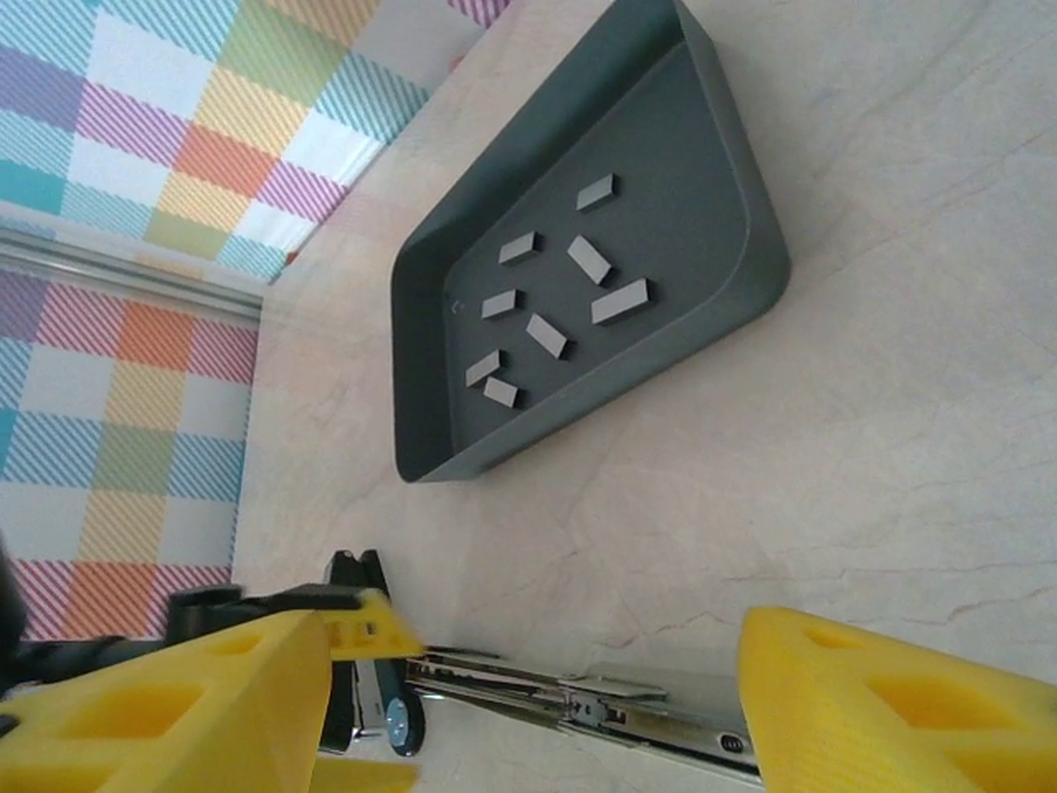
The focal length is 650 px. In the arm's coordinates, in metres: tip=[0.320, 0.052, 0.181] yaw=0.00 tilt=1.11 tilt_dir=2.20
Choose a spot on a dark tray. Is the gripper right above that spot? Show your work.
Dark tray: at (677, 149)
Where the gripper would land: (962, 635)
Error right in the picture ≈ -0.076 m
Error up in the picture ≈ 0.231 m
Picture right, in the arm's axes = (cos(yaw), sin(yaw)) = (cos(0.00), sin(0.00)) = (1.000, 0.000)
Picture up, in the arm's axes = (-sin(yaw), cos(yaw)) = (0.000, 1.000)
Move = error right × picture right + error up × picture up = -0.076 × (1.000, 0.000) + 0.231 × (0.000, 1.000) = (-0.076, 0.231) m
Target = tip + move = (0.320, 0.052) + (-0.076, 0.231) = (0.244, 0.283) m
Distance to move = √((-0.076)² + 0.231²) = 0.243 m
Lined up (within 0.02 m)? 0.243 ≥ 0.02, so no
